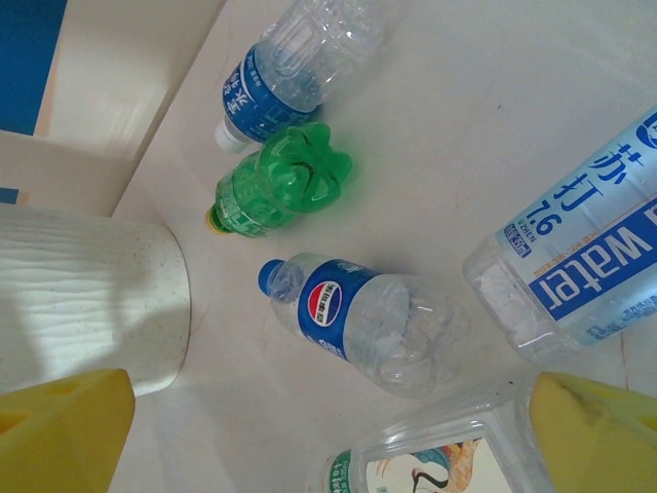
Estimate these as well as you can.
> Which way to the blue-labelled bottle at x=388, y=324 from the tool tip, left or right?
Right.
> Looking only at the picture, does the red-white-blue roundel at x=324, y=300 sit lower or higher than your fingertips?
Higher.
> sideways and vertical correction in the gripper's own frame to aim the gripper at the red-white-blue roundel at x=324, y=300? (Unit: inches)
0.1 in to the left; 2.3 in down.
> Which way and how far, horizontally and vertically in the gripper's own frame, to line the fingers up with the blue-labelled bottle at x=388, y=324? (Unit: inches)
1.1 in to the right; 2.1 in down.
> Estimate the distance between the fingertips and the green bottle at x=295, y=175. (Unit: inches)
Roughly 7.1 in.
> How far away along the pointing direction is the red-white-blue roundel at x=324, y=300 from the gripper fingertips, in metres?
Roughly 0.124 m.
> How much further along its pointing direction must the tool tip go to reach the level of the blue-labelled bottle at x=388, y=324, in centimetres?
Roughly 9.4 cm.
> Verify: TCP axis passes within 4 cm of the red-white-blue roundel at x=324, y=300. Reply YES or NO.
NO.
